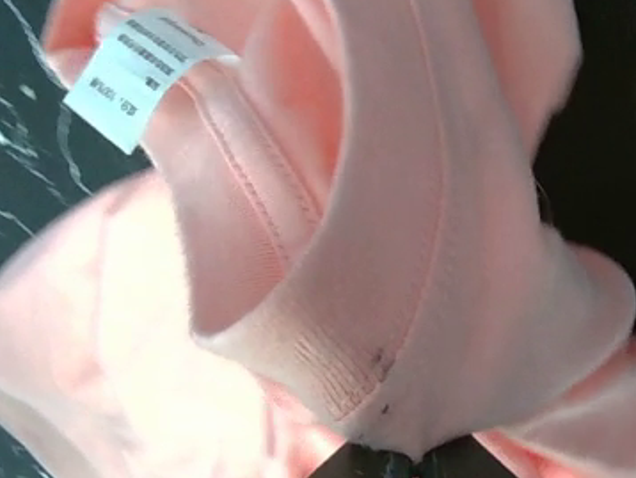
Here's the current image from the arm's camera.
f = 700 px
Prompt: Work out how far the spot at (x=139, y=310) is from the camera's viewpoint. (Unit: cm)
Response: 33.4 centimeters from the camera.

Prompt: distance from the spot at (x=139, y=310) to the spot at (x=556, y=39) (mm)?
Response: Around 231 millimeters, point to point.

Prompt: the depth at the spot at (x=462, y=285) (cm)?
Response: 12.6 centimeters or so.

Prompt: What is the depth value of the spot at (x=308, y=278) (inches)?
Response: The depth is 4.6 inches.

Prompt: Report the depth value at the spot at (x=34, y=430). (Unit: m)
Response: Looks like 0.459 meters.

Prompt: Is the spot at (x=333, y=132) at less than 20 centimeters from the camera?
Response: yes

